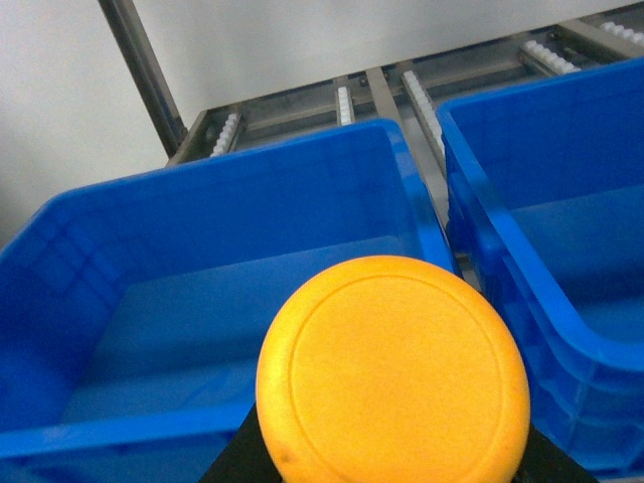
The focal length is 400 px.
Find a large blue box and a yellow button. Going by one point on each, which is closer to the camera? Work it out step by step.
Large blue box: pixel (146, 284), depth ~ 57.0 cm
Yellow button: pixel (392, 381), depth ~ 6.4 cm
Comparison: 6.4 < 57.0
Closer: yellow button
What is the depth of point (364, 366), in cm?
6.5
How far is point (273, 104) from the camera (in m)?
1.082
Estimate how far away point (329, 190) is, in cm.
48.0
